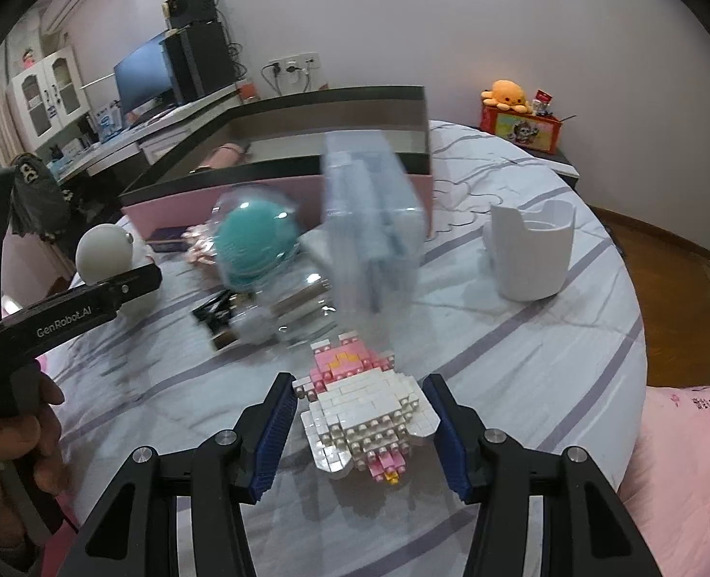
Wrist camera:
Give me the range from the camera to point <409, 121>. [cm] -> 33.5 centimetres.
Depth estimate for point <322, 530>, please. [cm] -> 8.8 centimetres.
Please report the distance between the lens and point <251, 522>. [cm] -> 9.1 centimetres.
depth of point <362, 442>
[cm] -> 8.2 centimetres.
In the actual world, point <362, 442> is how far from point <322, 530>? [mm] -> 51 millimetres.
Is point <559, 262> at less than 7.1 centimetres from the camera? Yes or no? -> No.
